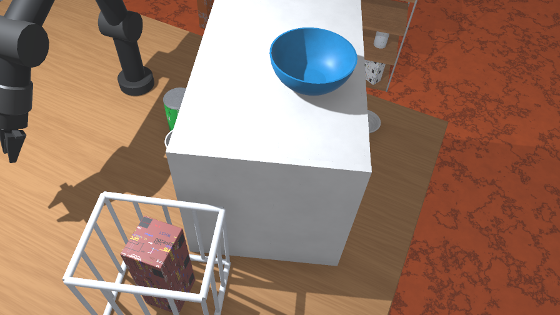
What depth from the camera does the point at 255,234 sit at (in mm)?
820

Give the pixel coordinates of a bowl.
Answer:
[312, 60]

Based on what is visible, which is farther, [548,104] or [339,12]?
[548,104]

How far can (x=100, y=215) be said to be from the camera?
3.092 ft

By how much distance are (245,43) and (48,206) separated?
22.22 inches

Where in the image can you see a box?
(159, 260)

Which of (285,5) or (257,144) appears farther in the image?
(285,5)

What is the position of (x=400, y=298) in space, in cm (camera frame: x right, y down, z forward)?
(48.6, 56.9, 174.9)

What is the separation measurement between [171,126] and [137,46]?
0.23m

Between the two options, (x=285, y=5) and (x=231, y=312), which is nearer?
(x=231, y=312)

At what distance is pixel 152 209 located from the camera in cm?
96.0

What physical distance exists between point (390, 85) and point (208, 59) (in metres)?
1.94

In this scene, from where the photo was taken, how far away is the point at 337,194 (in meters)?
0.69

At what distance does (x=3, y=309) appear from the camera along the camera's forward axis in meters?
0.81

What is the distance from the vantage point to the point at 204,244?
2.862ft

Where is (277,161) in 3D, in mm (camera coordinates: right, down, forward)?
(-4, 6, 646)

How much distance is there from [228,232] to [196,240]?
81mm

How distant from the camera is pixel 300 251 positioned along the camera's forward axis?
0.86 meters

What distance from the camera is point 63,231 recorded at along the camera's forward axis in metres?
0.92
